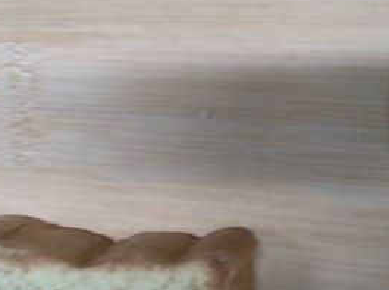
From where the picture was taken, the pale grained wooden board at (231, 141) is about 149 mm away.
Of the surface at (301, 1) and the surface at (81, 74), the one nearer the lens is the surface at (301, 1).
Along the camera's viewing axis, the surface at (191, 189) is 156 mm out.
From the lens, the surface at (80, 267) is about 153 mm away.
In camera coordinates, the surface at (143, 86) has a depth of 155 mm.
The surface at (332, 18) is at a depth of 136 mm.
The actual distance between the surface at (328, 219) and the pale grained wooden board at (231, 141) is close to 32 mm.
